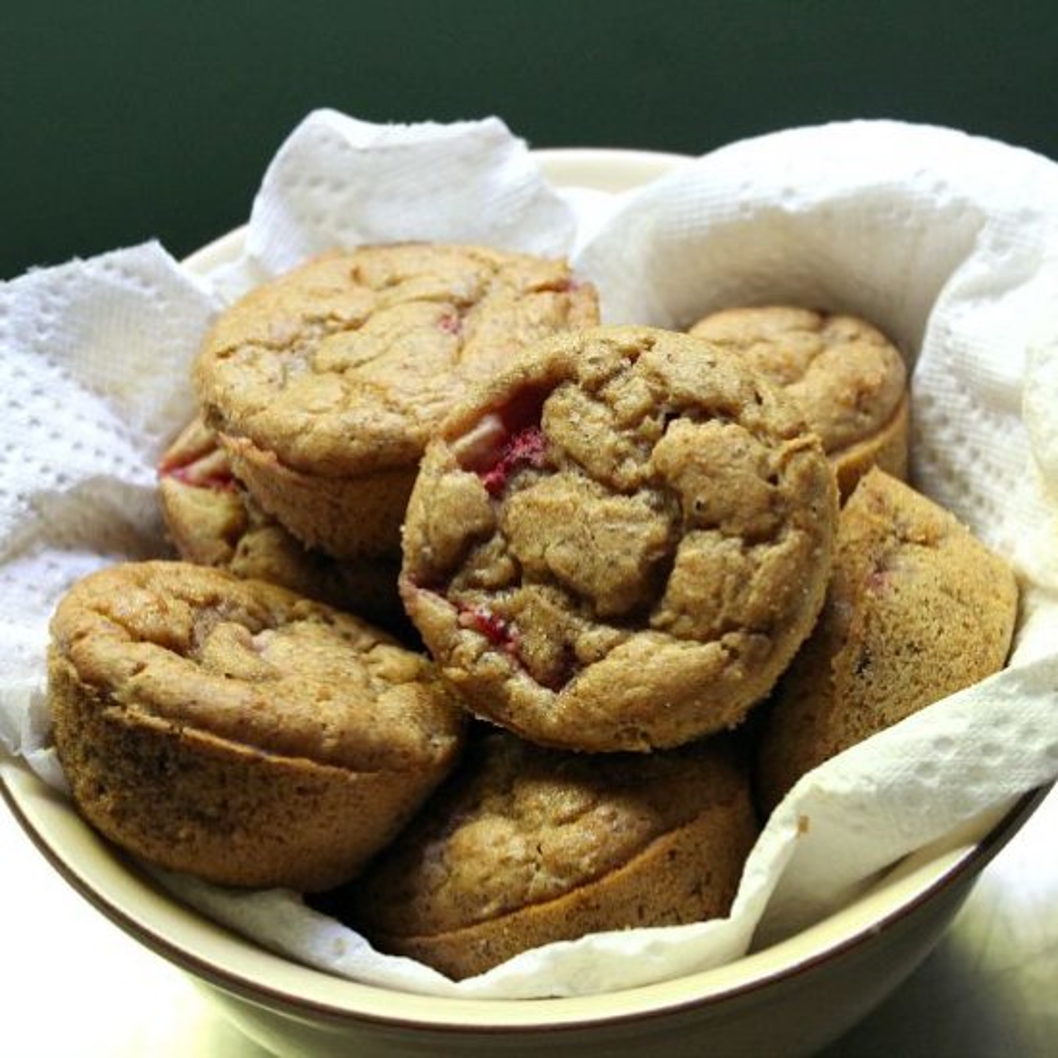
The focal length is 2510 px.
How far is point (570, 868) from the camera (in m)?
0.395
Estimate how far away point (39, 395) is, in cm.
47.2
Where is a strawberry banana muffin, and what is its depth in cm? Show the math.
Pixel: (620, 539)
Edges: (443, 670), (793, 412)
Span in pixels = sqrt((793 - 443)^2 + (670 - 412)^2) = 435 px
Real span ≈ 7.0 cm
Depth = focal length * real span / span in pixels = 2510 * 7.0 / 435 = 40.4 cm
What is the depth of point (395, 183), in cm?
51.6
